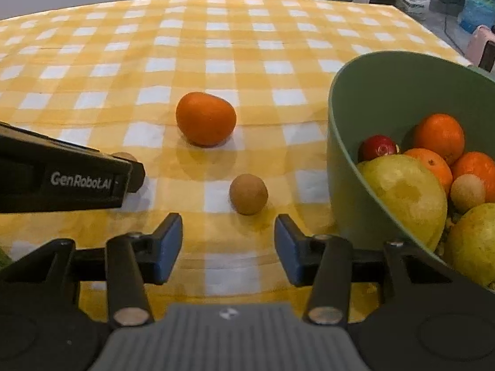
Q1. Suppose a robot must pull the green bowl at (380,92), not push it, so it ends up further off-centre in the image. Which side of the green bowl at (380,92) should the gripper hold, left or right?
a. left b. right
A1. b. right

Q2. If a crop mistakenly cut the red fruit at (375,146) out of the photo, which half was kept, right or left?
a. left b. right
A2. a. left

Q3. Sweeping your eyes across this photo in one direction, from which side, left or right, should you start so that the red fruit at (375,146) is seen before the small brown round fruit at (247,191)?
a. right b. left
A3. a. right

